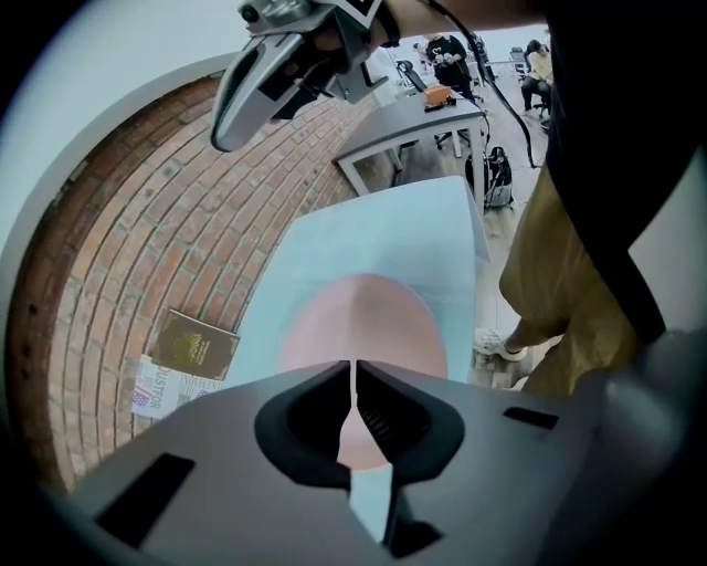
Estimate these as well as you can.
Locate any table with one point.
442,222

I wonder if point 302,359 is further away from the camera than point 327,279. (yes/no)
no

Locate the pink plate and estimate the distance from the camera (inches).
365,322, 10 in

